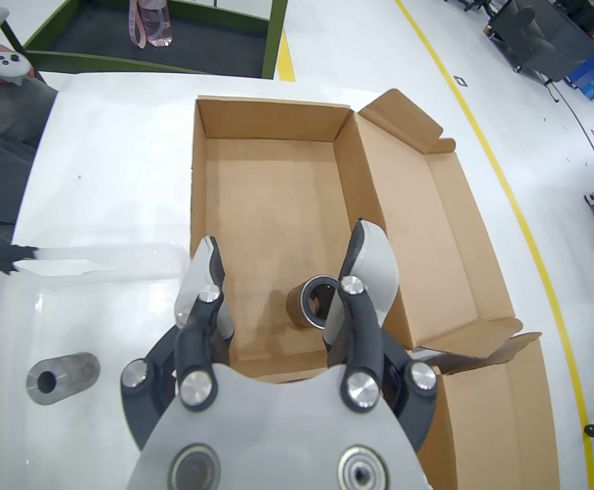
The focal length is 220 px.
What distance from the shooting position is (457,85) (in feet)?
5.52

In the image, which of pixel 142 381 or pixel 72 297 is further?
pixel 72 297

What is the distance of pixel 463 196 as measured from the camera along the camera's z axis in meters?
0.39

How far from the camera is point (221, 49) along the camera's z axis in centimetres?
65.7

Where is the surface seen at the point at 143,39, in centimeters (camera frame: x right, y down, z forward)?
(-42.6, -57.1, 59.6)

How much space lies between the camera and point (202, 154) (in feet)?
0.94

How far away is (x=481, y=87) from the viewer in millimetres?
1756

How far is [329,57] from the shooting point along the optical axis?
1.47 m

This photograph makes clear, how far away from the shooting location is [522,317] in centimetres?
105.9

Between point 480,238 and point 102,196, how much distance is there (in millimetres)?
574

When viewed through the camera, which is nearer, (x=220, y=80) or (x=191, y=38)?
(x=220, y=80)

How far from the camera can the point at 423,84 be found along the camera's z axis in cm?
158.3

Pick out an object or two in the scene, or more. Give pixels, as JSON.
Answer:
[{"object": "clear tray", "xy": [106, 259]}]

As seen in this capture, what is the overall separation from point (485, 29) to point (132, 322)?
4092mm

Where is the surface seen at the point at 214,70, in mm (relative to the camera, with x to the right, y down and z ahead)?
(-220, -481, 623)

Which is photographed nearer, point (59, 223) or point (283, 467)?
point (283, 467)

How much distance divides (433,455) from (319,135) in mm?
424

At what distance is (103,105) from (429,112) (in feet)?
5.98
